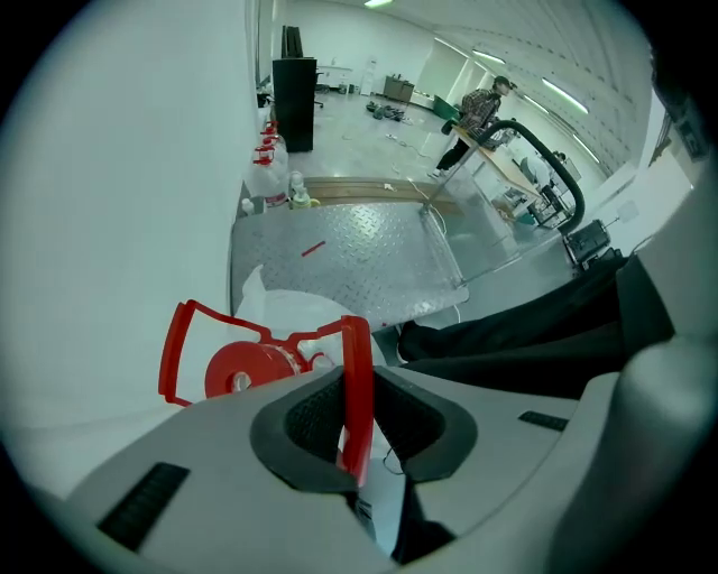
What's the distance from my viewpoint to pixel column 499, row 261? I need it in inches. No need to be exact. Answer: approximately 23in
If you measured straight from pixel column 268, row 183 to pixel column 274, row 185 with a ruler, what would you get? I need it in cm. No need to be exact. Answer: approximately 4cm
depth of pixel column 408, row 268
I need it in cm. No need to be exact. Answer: approximately 74cm
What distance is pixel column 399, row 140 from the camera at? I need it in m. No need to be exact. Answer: approximately 2.28m
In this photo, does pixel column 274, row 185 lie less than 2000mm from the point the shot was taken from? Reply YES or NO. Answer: YES
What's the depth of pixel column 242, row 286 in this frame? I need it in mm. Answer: approximately 561mm
